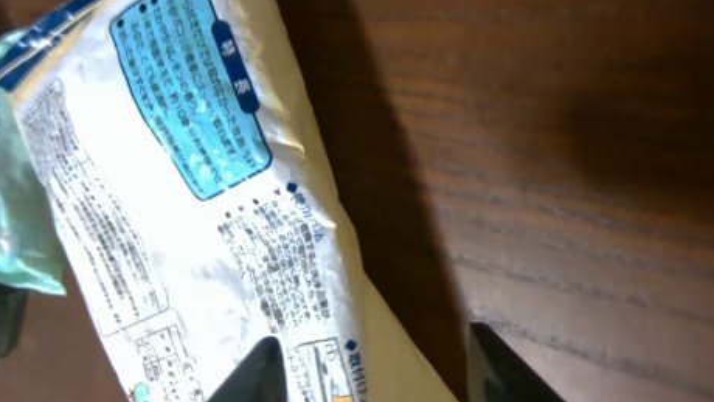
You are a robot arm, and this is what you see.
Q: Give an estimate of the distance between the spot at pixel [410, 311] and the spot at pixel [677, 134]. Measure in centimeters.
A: Approx. 8.7 centimeters.
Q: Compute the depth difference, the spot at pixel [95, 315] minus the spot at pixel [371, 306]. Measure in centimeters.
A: Approx. 3.0 centimeters.
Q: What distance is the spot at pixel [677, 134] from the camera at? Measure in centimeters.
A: Approx. 11.2 centimeters.
